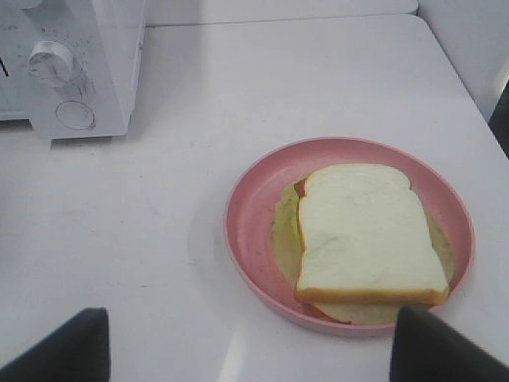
What left-right shift would put the TCP in line with the white microwave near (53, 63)?
(A) 6.5 inches left
(B) 6.5 inches right
=> A
